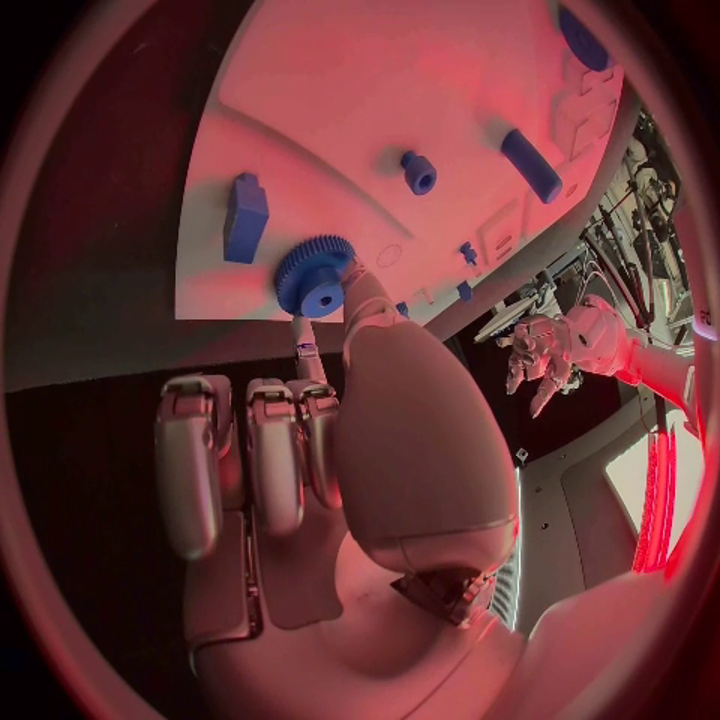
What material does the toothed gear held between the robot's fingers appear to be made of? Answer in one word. Plastic
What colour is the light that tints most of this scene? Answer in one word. Red
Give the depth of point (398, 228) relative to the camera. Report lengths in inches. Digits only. 5.3
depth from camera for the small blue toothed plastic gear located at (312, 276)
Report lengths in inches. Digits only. 4.6
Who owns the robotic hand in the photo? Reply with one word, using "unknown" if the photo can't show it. Unknown
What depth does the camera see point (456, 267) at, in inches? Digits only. 8.9
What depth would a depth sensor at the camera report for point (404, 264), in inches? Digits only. 7.0
